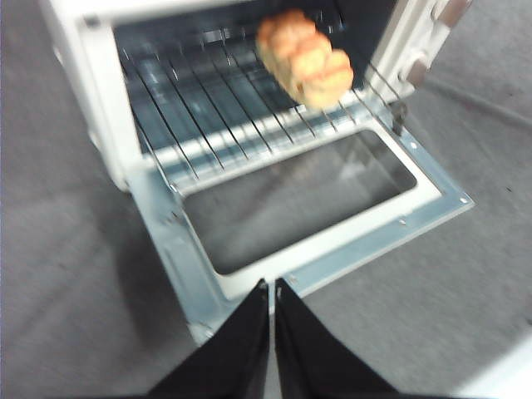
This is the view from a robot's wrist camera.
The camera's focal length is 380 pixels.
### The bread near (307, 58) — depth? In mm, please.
Estimated at 333 mm.

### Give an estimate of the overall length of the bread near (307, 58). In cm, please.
My estimate is 10.4 cm.

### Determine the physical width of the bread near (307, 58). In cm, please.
About 5.9 cm across.

